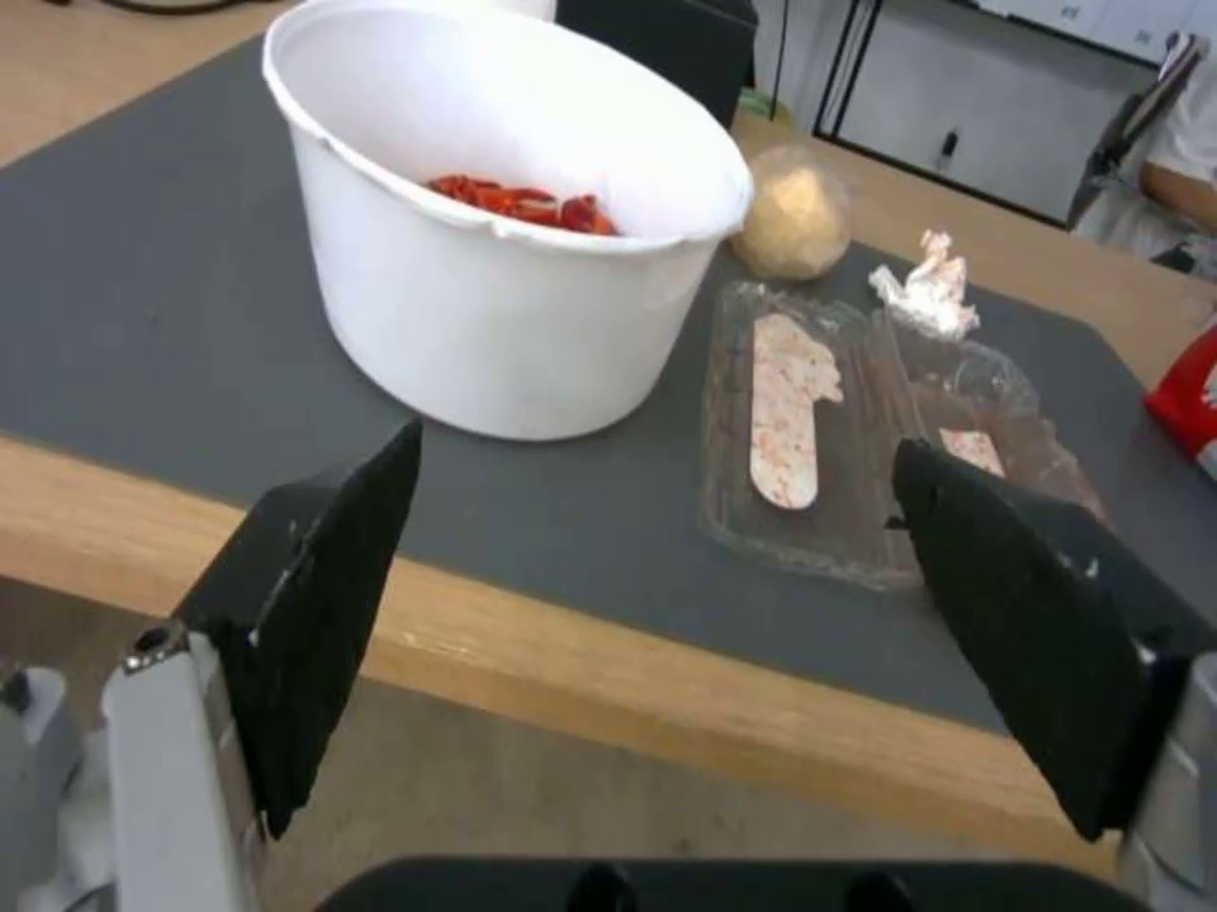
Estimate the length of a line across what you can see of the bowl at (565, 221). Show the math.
Actual size ≈ 18.6 cm
Edge pixels: (307, 221), (742, 221)
Size in the image = 742 - 307 = 435 px
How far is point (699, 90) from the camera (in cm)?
64.5
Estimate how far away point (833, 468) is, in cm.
33.4
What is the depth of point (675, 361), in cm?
36.5
